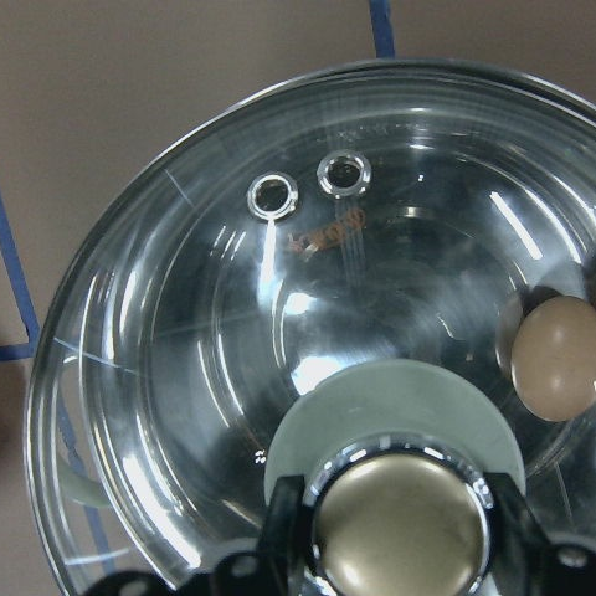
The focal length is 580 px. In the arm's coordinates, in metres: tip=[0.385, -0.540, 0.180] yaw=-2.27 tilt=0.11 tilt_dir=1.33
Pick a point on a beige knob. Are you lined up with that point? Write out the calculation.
Beige knob: at (396, 522)
Where the gripper would land: (391, 505)
Gap right in the picture ≈ 0.003 m
Gap up in the picture ≈ 0.010 m, ignoring height (the point only appears below the landing spot because of the viewpoint)
Picture right, in the arm's axes = (cos(yaw), sin(yaw)) = (cos(-2.27), sin(-2.27)) = (-0.644, -0.765)
Picture up, in the arm's axes = (-sin(yaw), cos(yaw)) = (0.765, -0.644)
Move = gap right · picture right + gap up · picture up = 0.003 · (-0.644, -0.765) + 0.010 · (0.765, -0.644) = (0.006, -0.009) m
Target = tip + move = (0.385, -0.540) + (0.006, -0.009) = (0.391, -0.549) m
Distance to move = √(0.006² + (-0.009)²) = 0.011 m
Lined up (within 0.02 m)? 0.011 < 0.02, so yes
